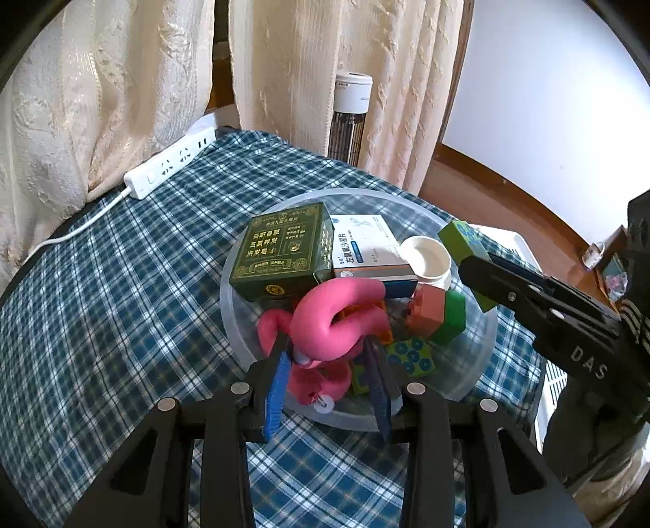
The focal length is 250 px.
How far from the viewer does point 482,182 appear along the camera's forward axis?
196.6 cm

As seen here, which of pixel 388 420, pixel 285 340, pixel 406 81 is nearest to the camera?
pixel 388 420

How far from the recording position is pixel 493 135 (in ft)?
5.409

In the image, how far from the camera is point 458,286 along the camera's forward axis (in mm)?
222

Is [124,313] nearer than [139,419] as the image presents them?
No

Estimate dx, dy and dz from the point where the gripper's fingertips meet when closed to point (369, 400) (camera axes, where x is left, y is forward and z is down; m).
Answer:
(-0.030, 0.026, 0.052)

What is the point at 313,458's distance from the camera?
0.130 m

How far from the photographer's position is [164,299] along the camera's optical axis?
192 millimetres

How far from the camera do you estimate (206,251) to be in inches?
9.05

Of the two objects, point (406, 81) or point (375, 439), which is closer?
point (375, 439)

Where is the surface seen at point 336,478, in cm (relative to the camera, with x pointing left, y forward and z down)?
(-0.7, 12.3, 13.1)

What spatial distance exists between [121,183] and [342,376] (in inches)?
17.92

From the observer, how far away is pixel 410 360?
0.162m

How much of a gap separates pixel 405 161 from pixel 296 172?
101.1 centimetres

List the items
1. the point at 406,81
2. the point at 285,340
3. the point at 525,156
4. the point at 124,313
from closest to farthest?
the point at 285,340, the point at 124,313, the point at 406,81, the point at 525,156

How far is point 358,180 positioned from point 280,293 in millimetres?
224

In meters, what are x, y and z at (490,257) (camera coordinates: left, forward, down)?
(-0.112, 0.144, -0.012)

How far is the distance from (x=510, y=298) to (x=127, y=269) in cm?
33.0

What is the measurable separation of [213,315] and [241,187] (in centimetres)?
18.7

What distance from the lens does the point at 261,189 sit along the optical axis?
30.1 cm

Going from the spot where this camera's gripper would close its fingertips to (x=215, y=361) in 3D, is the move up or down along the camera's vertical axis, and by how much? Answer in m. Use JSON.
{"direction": "down", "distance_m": 0.030}

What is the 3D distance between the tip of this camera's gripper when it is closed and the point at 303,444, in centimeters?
7.7

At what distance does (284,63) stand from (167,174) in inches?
12.44

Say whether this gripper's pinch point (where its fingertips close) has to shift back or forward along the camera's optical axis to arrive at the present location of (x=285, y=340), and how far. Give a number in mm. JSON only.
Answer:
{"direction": "back", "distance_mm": 25}

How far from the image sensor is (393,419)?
66mm

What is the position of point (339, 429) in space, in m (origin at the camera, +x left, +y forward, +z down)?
(-0.009, 0.145, 0.104)

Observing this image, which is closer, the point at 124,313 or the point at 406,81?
the point at 124,313
